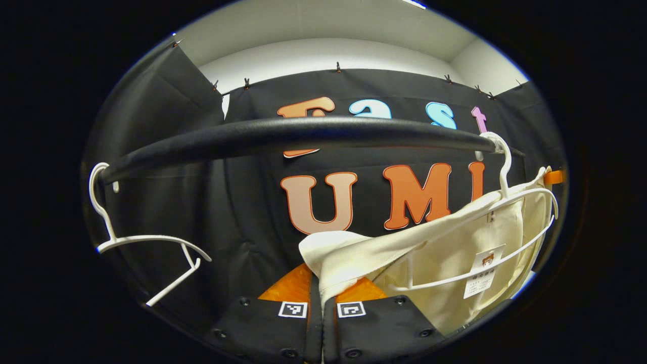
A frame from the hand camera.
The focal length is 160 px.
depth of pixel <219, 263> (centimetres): 52.1
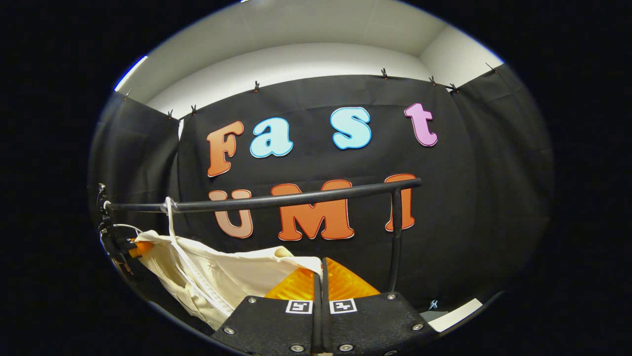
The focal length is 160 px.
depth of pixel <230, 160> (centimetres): 80.8
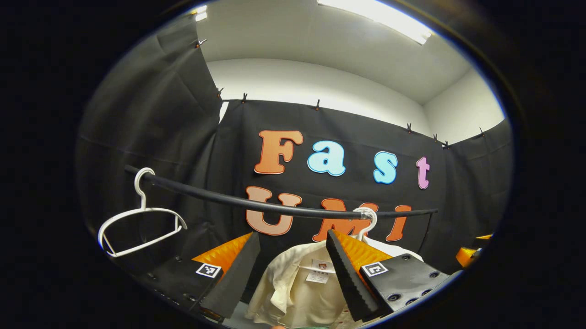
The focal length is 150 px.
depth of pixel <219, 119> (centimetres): 106.9
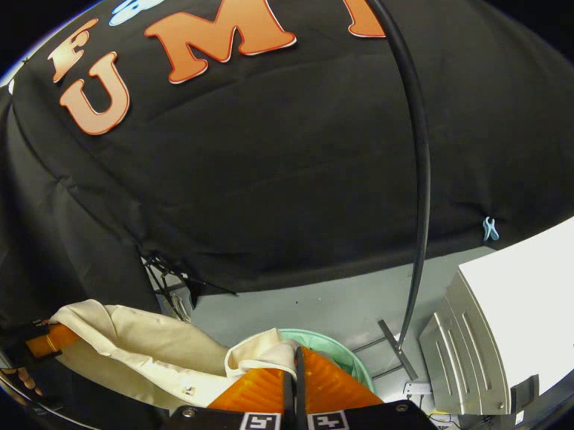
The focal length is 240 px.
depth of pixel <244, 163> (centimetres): 76.0
